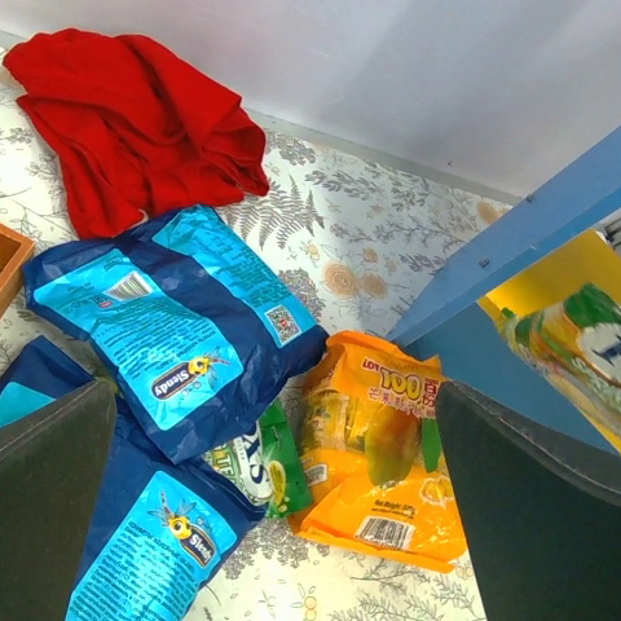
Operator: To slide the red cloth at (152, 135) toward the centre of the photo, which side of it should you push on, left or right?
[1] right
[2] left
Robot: [2]
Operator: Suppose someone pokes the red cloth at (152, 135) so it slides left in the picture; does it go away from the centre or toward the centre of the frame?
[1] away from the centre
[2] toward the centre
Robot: [1]
